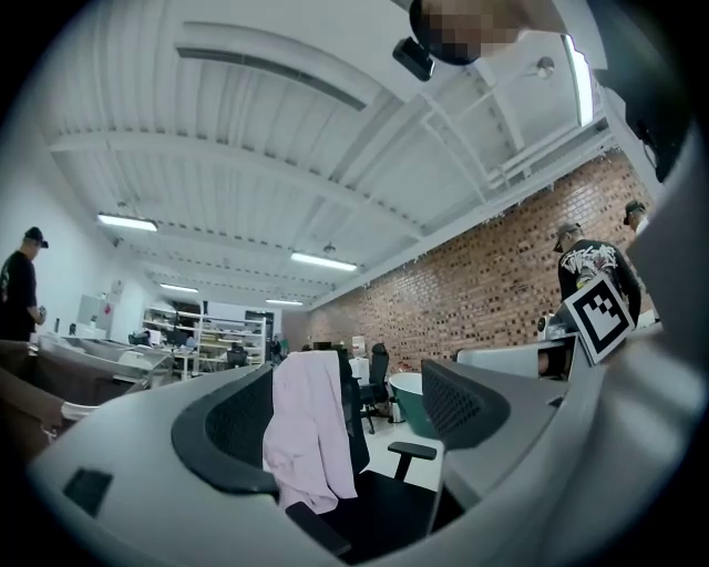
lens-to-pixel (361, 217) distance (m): 2.4
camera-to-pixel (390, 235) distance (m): 2.9
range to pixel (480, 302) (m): 1.8
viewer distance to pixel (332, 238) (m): 2.8
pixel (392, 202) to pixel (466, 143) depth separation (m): 1.1
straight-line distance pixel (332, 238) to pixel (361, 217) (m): 0.7
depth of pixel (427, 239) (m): 2.6
